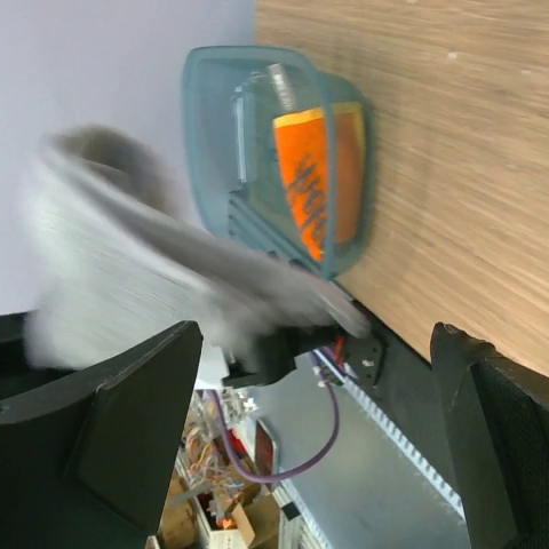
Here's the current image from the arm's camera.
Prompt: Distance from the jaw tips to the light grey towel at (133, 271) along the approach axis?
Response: around 6.6 centimeters

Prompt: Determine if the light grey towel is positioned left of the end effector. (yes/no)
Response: yes

